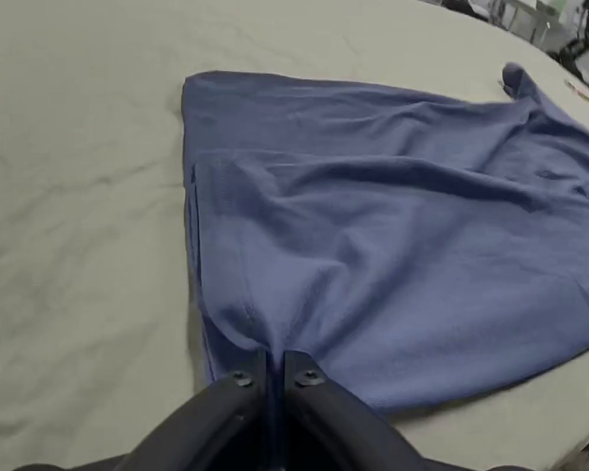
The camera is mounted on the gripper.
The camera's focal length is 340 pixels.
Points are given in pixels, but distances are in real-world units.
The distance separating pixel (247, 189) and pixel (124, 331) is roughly 0.11 m.
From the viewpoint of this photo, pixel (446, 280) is 0.19 m away.
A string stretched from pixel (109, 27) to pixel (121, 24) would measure 0.02 m.
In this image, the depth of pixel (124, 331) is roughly 0.15 m.
